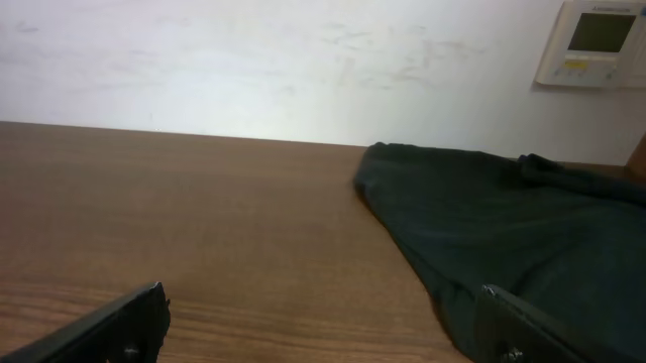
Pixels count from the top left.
* **the dark garment at (528, 226) lateral side relative to the gripper:** right
* **remaining end effector advance to the dark garment at (528, 226) (metres):** 0.261
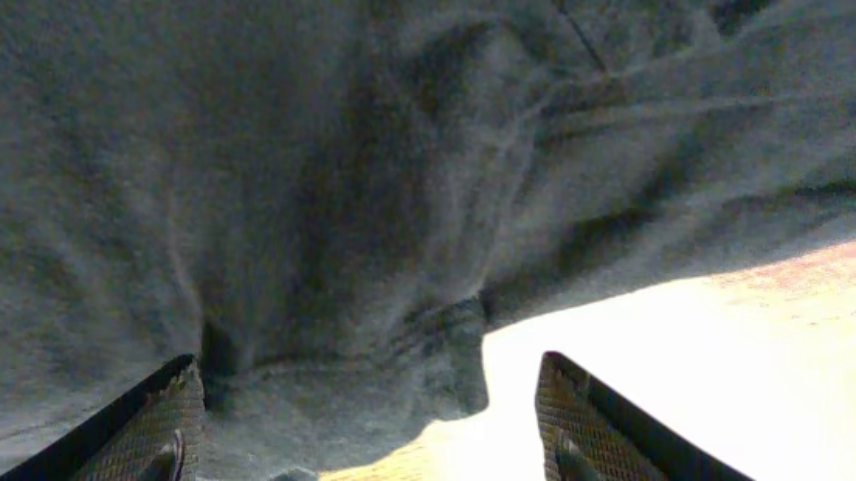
* **the dark garment at (281, 148) lateral side relative to the gripper:** left
* **remaining end effector advance to the dark garment at (281, 148) (metres):** 0.028
